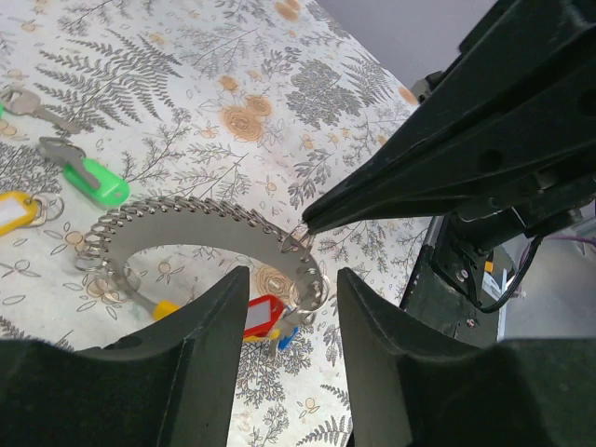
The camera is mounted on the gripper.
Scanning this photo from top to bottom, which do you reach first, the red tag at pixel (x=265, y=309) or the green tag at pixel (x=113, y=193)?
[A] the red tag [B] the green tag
B
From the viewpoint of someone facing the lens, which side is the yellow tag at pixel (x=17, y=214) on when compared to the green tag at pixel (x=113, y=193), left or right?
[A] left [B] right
B
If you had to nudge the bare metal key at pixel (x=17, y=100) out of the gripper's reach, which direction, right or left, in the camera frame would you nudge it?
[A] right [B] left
B
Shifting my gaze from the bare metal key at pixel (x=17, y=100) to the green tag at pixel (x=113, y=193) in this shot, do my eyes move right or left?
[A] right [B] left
A
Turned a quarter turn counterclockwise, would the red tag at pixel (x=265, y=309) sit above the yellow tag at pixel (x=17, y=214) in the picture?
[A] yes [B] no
A
